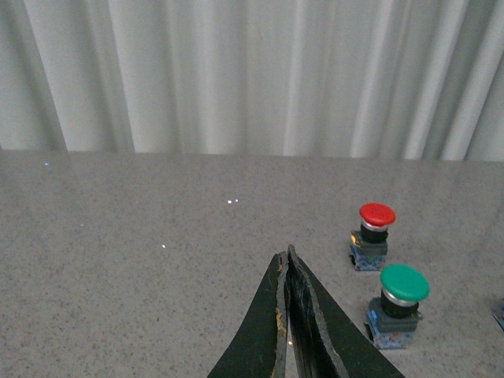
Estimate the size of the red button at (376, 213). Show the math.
Real size ≈ 3.6 cm
Opposite edges: (362, 207), (393, 222)
Size in the image = √((393 - 362)² + (222 - 207)²) = 34 px
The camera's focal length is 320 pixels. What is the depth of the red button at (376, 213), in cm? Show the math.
Depth = focal length · real size / size in the image = 320 · 3.6 / 34 = 33.9 cm
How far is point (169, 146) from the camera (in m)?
0.677
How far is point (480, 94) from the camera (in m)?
0.589
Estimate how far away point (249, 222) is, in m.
0.459
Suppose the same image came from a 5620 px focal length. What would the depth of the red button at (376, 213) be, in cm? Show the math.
Depth = focal length · real size / size in the image = 5620 · 3.6 / 34 = 595.1 cm
